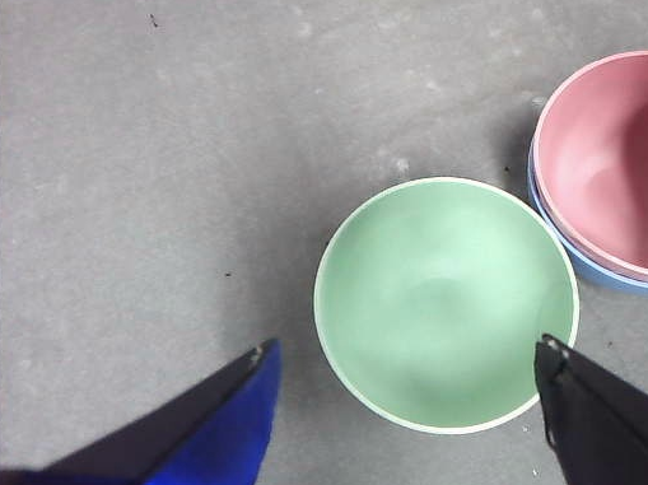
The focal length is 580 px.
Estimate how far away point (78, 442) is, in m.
0.372
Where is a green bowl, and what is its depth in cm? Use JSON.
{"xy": [447, 302], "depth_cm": 39.8}
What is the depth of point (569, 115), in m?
0.373
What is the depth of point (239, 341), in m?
0.396
